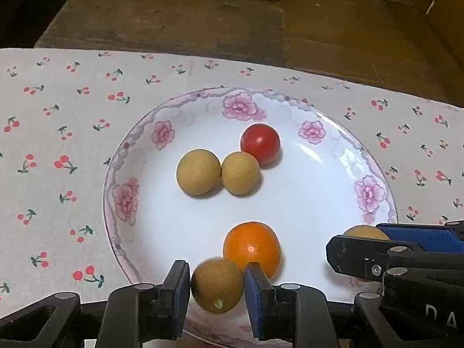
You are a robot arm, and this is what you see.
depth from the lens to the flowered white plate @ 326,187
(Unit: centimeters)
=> 25.6
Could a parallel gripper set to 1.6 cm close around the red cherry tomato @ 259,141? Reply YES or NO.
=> NO
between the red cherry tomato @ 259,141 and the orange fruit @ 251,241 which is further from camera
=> red cherry tomato
